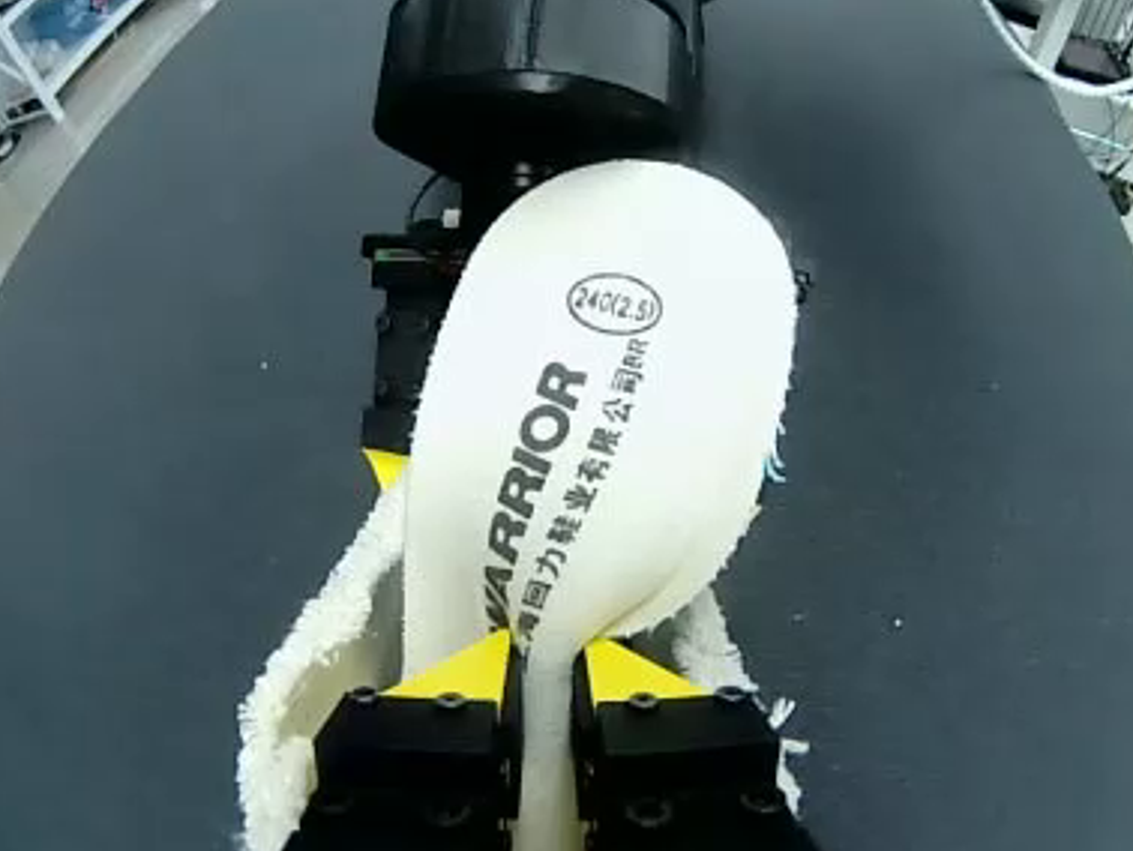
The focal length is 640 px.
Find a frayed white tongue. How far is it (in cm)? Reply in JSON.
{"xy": [609, 370], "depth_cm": 9.5}
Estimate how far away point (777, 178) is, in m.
0.26
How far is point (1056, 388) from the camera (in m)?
0.20
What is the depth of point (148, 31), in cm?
214.3
